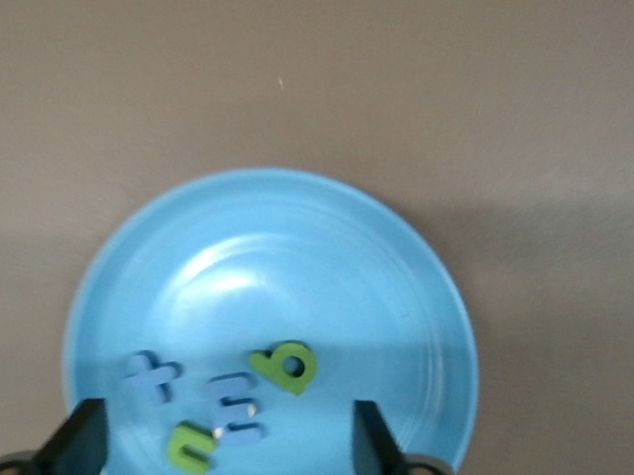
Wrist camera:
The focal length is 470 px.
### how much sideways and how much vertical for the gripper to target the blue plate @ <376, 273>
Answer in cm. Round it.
7 right, 5 up

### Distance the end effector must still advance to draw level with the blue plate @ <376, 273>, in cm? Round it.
7

